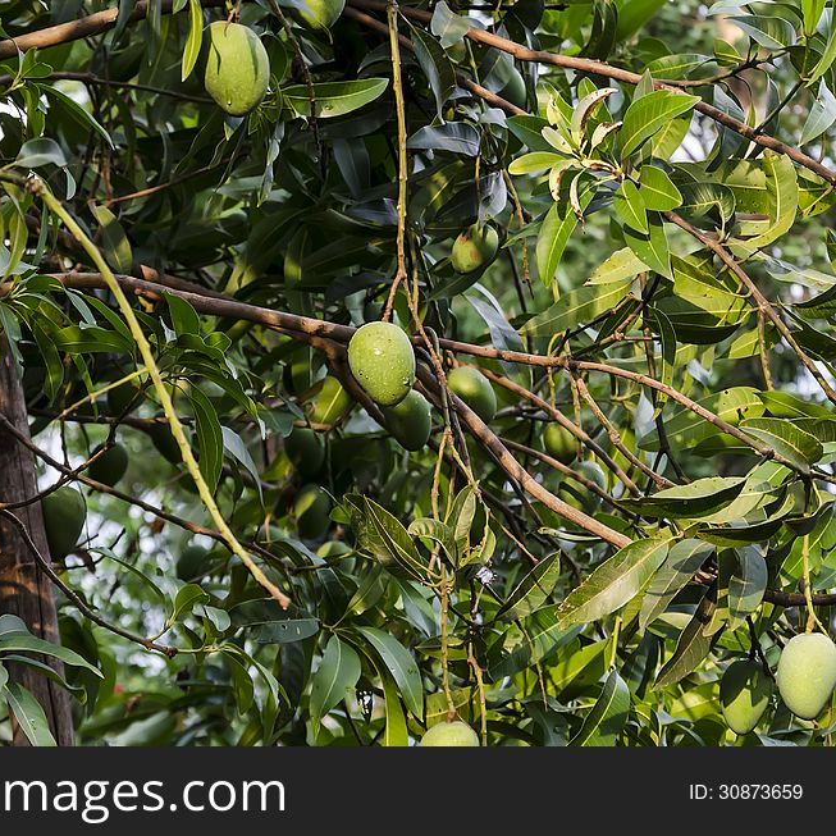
Set the gripper width for the unripe mango at (236, 68): how wide is it in m? Format: JSON
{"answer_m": 0.06}
Longest side of the unripe mango at (236, 68) — how long in m? Format: JSON
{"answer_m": 0.09}
Please compute the straight-line distance between the unripe mango at (236, 68) and the narrow elongated leaf at (689, 498). Use m. Format: JSON
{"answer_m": 0.62}
How far is the unripe mango at (236, 68) from me, looking through this camera in m? Format: JSON
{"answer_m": 1.81}
Camera-to-narrow elongated leaf at (689, 498) range in m? Format: JSON
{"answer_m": 1.64}
